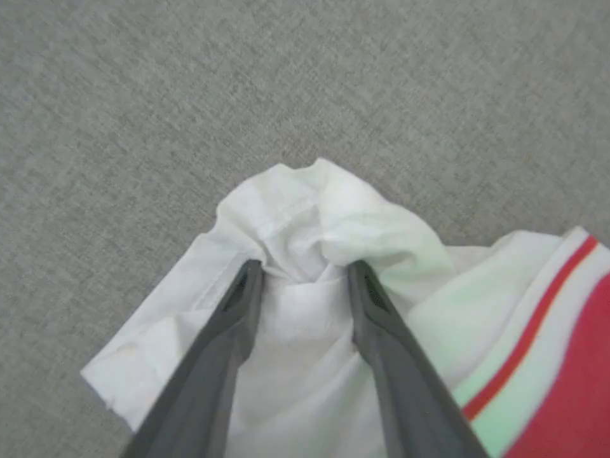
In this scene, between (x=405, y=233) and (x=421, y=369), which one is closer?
(x=421, y=369)

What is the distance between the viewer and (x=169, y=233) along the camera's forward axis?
9.2 cm

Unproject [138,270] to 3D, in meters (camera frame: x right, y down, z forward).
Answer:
(-0.049, 0.012, 0.091)

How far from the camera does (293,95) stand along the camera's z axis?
96 millimetres

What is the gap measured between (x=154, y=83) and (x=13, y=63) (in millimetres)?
39

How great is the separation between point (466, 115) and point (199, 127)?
0.09 metres

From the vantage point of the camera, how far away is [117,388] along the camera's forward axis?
0.09 meters

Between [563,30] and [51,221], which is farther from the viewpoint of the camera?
[563,30]

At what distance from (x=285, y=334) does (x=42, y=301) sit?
7.1 cm

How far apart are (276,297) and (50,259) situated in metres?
0.07

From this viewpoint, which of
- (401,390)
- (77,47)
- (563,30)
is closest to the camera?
(401,390)

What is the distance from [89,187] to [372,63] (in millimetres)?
93

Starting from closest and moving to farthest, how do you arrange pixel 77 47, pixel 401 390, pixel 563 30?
1. pixel 401 390
2. pixel 77 47
3. pixel 563 30

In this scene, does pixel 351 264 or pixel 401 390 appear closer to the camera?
pixel 401 390

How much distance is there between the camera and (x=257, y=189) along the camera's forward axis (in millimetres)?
94

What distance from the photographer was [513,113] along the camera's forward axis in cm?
10.9

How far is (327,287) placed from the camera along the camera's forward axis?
0.10m

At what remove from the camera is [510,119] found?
109 millimetres

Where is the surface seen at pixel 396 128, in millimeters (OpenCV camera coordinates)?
(29, -32, 101)

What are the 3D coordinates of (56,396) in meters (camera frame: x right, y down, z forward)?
(-0.074, 0.050, 0.091)

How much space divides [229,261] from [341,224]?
1.39 inches

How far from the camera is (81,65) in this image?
0.09m

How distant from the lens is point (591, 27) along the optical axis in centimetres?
11.8
